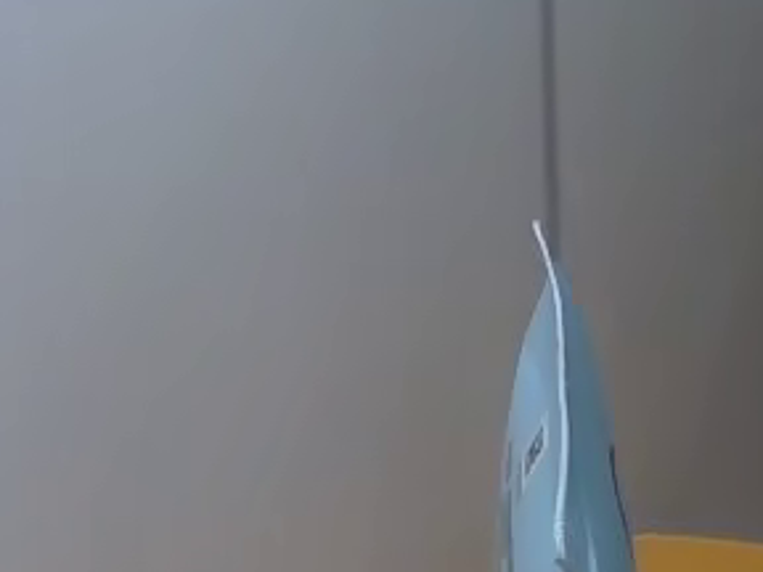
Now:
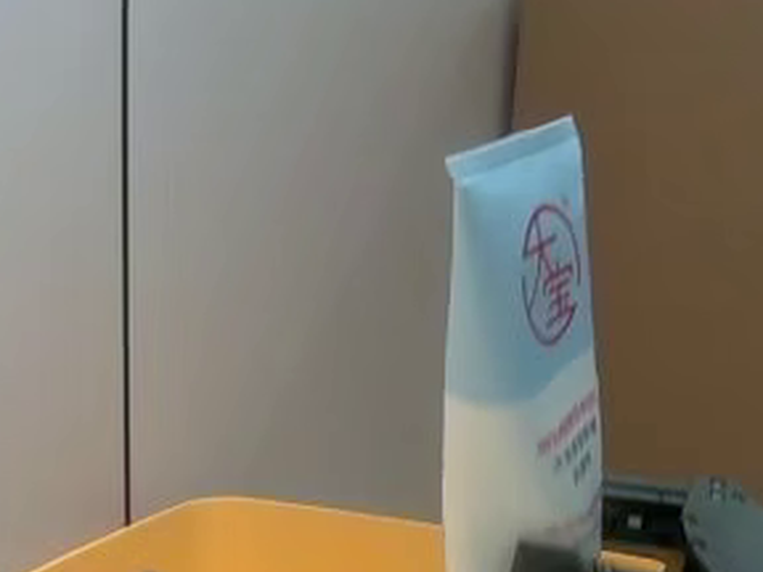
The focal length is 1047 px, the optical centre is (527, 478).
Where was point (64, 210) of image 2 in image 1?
[509, 292]
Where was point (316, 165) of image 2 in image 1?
[708, 224]
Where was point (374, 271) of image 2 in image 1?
[762, 315]
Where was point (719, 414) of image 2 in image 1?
out of view
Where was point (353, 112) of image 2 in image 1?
[738, 170]
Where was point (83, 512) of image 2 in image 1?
hidden
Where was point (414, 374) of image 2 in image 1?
out of view
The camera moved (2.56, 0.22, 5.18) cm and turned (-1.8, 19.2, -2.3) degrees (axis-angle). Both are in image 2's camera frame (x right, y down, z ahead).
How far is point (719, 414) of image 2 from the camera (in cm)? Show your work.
Same point in image 1: out of view, so can't triangulate
Depth by eye ≈ 87.3 cm
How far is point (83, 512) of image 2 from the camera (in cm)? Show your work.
Same point in image 1: hidden, so can't triangulate
Depth by eye ≈ 55.9 cm
